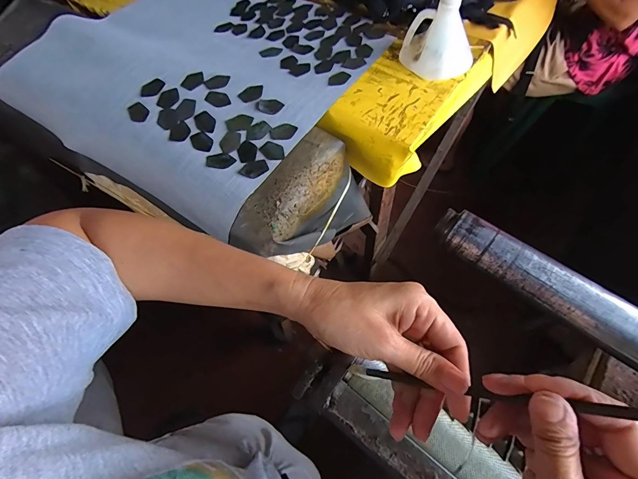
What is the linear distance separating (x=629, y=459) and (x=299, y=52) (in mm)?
894

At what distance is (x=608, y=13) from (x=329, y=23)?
0.825 meters

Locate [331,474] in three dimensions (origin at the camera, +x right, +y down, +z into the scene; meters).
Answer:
(0.041, 0.770, 1.076)

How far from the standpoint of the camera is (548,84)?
1.137 meters

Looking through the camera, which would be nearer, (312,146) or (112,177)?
(312,146)

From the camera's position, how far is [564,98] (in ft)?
3.964

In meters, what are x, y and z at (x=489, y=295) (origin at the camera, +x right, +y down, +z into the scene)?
(0.543, 0.178, 1.047)

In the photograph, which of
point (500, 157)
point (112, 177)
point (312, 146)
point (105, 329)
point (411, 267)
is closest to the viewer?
point (105, 329)

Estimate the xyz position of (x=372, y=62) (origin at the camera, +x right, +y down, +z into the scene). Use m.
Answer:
(0.126, -0.419, 0.781)

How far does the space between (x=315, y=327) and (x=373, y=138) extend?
21.05 inches

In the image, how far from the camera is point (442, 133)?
41.27 inches

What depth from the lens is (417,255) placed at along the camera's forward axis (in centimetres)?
178.8

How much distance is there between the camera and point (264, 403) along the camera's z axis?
1.127m

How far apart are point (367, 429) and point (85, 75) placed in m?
0.920

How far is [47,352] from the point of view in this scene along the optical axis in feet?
0.621

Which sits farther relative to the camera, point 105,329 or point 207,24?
point 207,24

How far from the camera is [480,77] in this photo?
2.633 ft

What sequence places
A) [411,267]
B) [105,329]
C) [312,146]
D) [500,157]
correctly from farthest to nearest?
1. [411,267]
2. [500,157]
3. [312,146]
4. [105,329]

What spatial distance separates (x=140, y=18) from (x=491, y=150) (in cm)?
139.1

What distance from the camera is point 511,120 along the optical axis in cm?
136.2

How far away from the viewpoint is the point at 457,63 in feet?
2.383

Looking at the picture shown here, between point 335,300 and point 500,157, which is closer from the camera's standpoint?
point 335,300

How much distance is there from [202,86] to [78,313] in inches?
25.49
